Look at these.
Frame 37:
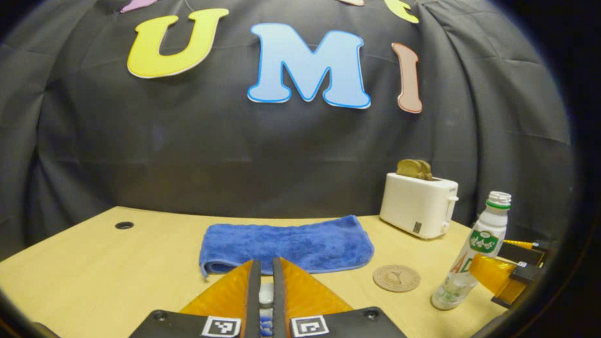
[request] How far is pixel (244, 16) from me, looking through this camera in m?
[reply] 0.529 metres
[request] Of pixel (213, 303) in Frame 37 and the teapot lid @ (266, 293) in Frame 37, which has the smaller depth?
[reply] pixel (213, 303) in Frame 37
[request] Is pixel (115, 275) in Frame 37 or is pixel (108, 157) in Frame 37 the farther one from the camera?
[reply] pixel (108, 157) in Frame 37
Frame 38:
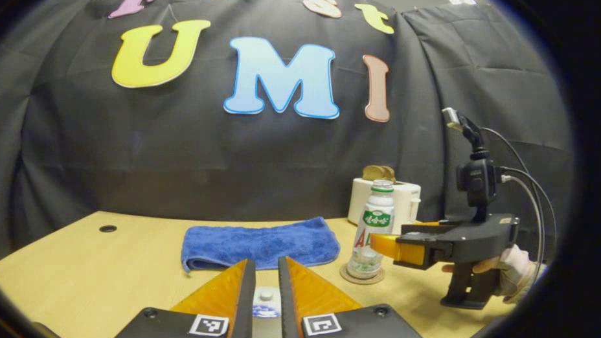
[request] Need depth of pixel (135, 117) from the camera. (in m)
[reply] 0.497 metres
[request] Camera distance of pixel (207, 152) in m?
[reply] 0.599 metres
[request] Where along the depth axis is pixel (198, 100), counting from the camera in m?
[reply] 0.572 metres
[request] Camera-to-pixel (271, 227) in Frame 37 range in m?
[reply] 0.488 metres
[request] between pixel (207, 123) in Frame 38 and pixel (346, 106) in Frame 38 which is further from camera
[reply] pixel (346, 106) in Frame 38
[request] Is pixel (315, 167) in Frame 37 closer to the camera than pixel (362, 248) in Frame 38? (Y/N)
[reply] N
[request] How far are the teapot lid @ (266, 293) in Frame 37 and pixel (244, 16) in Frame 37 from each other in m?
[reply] 0.854 metres
